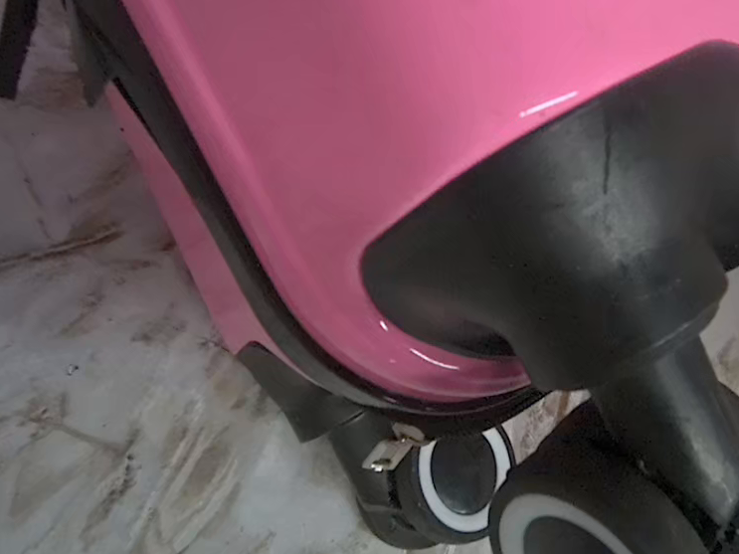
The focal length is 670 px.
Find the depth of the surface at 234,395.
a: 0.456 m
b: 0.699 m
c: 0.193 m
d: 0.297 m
d
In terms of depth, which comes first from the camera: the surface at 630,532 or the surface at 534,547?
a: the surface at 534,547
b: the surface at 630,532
b
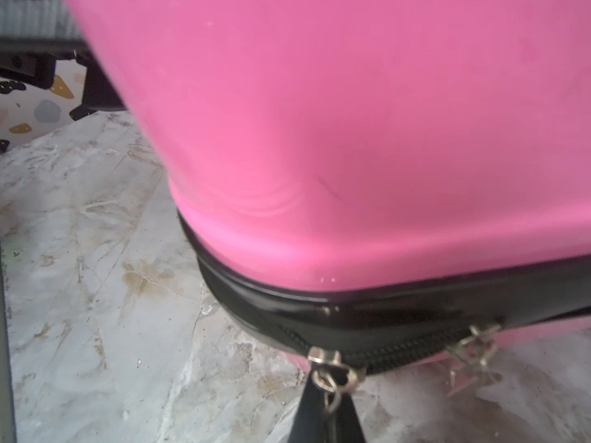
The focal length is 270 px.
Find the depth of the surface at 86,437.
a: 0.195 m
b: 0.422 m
a
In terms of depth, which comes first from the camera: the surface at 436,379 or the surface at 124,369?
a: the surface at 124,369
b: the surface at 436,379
b
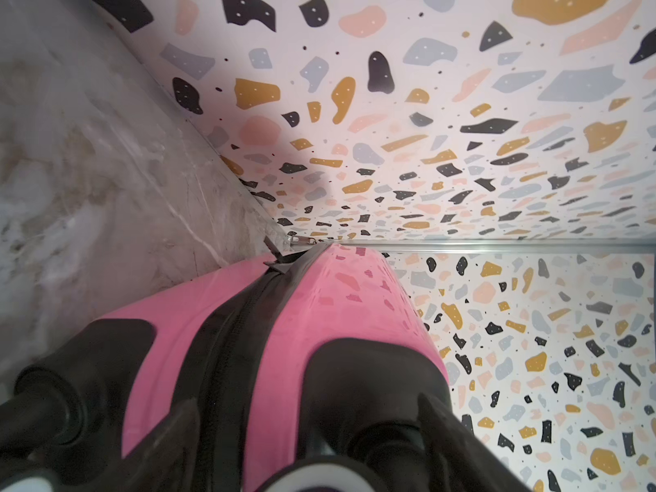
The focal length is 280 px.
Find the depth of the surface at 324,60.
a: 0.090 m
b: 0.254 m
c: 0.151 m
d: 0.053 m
b
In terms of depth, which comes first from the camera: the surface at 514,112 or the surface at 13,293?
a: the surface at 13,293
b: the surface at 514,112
a
